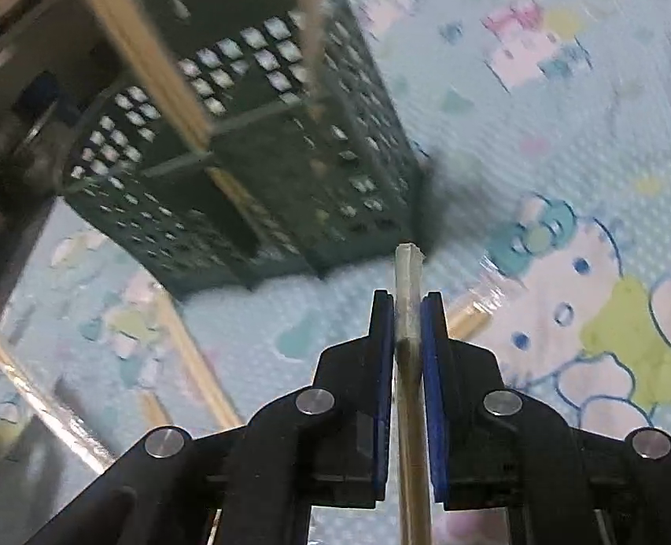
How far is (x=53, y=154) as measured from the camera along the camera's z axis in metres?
0.909

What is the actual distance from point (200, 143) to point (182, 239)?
0.175 feet

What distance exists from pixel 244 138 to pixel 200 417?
0.485 feet

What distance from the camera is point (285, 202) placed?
0.222m

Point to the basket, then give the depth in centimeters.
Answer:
[254,160], 19.9 centimeters

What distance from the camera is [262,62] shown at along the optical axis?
234 millimetres

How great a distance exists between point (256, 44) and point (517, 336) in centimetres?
18.9

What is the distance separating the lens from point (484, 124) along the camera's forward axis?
26.6 cm

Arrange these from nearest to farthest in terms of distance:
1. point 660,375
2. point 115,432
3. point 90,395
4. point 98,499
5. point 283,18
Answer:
point 98,499
point 660,375
point 283,18
point 115,432
point 90,395

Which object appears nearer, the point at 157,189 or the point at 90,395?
the point at 157,189

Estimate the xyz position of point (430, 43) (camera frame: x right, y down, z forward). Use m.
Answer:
(0.072, -0.178, 0.342)

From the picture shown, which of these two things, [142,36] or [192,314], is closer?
[142,36]

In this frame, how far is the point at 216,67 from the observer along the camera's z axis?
241 mm

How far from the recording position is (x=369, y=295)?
0.240 metres

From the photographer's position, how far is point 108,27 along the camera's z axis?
212 mm

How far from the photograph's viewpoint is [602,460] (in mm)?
68

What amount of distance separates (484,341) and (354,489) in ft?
0.459

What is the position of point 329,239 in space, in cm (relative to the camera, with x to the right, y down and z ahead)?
(-0.3, -1.7, 24.4)
